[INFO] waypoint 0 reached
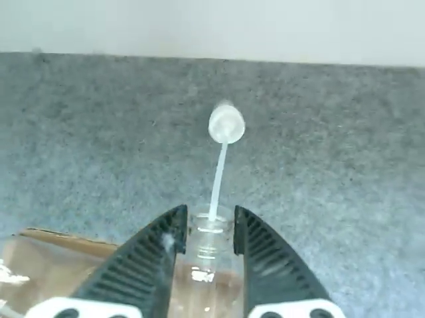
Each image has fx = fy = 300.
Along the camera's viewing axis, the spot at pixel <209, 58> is 26.9 centimetres out.
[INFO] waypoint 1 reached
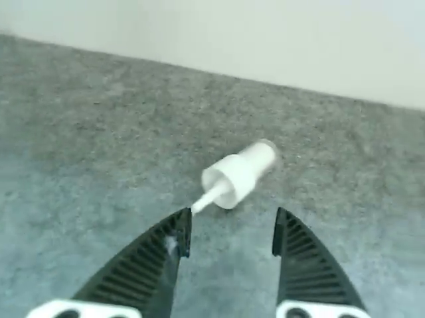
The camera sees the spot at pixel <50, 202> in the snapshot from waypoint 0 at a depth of 22.2 centimetres.
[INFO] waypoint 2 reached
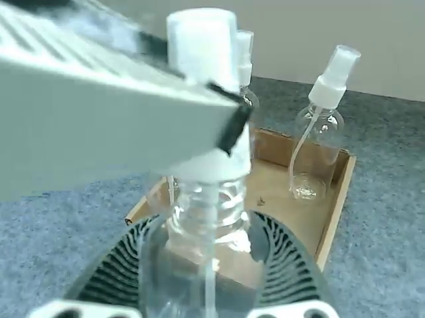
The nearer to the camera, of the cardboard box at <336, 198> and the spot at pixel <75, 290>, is the spot at pixel <75, 290>.
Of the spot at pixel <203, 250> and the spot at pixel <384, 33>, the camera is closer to the spot at pixel <203, 250>.
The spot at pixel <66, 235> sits 28.3 centimetres from the camera.
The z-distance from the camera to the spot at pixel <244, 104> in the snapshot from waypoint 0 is 24.4 centimetres.
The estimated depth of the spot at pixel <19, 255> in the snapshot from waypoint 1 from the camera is 13.1 centimetres.
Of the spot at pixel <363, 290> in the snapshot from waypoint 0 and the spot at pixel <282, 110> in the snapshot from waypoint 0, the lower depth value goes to the spot at pixel <363, 290> in the snapshot from waypoint 0.
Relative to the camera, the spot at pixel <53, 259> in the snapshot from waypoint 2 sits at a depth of 26.6 centimetres.
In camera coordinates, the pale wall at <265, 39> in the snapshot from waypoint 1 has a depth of 19.1 centimetres.
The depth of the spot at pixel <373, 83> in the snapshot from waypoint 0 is 24.2 centimetres.
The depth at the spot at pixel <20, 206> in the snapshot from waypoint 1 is 14.4 centimetres.
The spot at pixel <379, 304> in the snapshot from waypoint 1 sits 13.3 centimetres from the camera.
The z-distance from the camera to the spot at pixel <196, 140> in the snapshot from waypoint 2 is 6.8 centimetres.
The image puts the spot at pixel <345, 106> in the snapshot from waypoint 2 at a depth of 39.9 centimetres.
